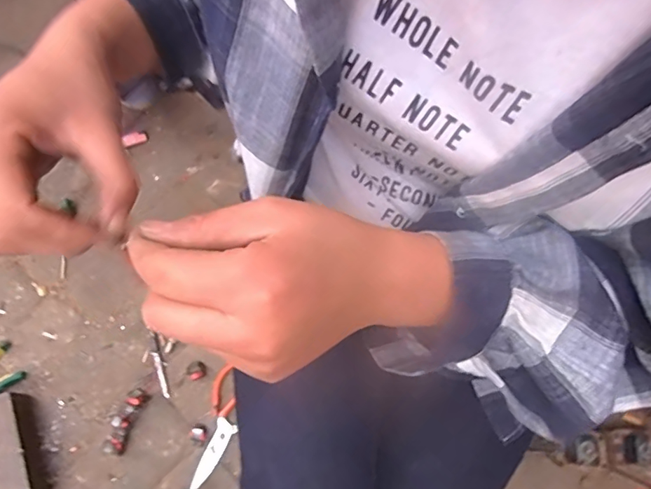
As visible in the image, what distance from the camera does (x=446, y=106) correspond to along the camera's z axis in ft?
0.747

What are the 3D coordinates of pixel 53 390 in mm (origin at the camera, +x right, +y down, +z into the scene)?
(-422, 227, 702)

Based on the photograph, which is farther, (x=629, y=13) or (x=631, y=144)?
(x=631, y=144)

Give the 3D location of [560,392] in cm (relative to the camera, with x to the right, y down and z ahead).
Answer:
(12.8, 8.1, 27.0)

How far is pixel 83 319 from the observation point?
749 millimetres

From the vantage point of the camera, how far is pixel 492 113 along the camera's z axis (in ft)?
0.699

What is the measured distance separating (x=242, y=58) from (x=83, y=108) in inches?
3.38

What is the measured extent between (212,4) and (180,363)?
2.035ft

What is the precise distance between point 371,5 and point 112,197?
0.499ft

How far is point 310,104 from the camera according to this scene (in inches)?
9.91

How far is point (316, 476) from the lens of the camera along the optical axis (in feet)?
1.402

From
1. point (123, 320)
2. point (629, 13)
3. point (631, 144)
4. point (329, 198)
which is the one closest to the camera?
point (629, 13)

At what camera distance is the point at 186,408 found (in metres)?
0.725

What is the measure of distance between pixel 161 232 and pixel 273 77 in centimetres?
10.4

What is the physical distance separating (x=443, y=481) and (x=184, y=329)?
1.228ft

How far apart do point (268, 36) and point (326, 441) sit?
0.349 metres

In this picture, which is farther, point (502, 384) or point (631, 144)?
point (502, 384)

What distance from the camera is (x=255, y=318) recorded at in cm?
18.9

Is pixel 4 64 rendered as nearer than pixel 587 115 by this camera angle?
No

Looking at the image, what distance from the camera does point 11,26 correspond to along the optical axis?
2.927 feet

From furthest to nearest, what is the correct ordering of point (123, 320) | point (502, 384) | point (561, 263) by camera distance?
point (123, 320), point (502, 384), point (561, 263)

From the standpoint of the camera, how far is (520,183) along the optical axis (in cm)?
23.0

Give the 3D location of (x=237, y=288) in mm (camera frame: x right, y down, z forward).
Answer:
(-35, 18, 186)
